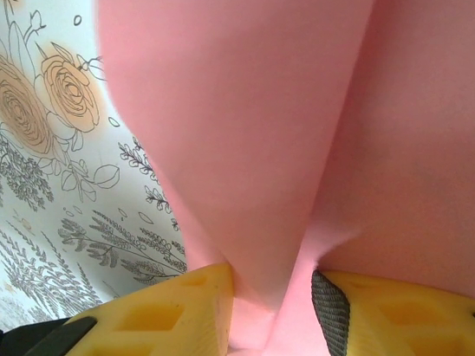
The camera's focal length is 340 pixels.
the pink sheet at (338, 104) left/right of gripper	right
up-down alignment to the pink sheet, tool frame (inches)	2.0 up
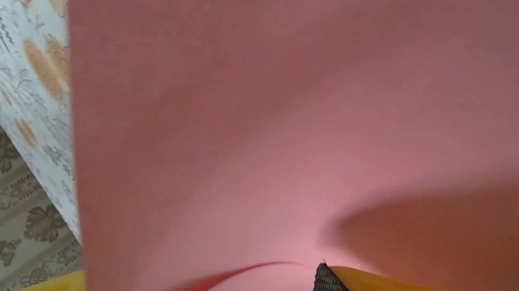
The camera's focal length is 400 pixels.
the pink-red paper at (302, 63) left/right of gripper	right
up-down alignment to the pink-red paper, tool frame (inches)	2.1 up
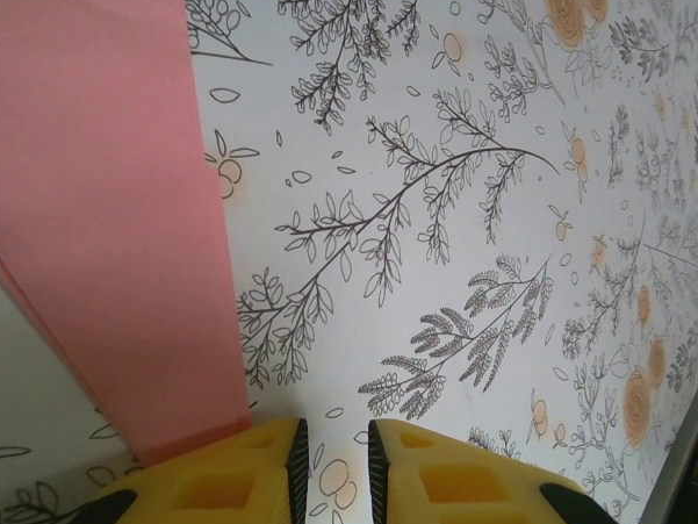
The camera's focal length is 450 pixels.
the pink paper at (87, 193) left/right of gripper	left
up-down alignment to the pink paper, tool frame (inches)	2.0 up
